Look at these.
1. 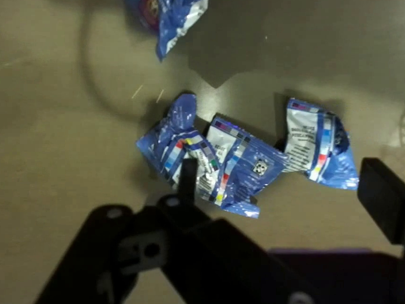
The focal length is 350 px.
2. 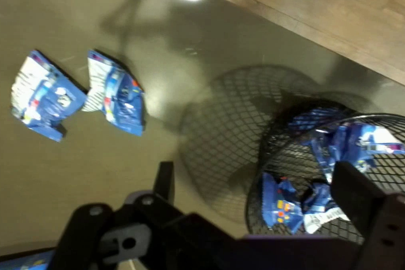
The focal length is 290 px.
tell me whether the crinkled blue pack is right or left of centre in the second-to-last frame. Right.
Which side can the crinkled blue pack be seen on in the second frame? Left.
